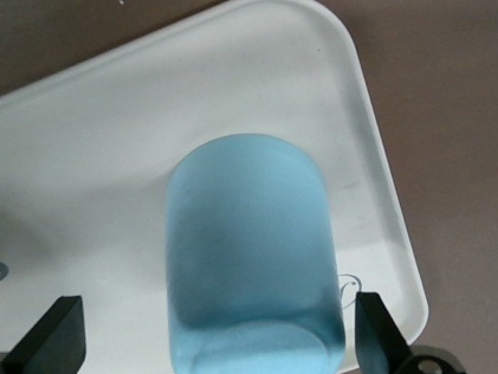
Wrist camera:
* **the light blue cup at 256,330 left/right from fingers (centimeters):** 1.2 right
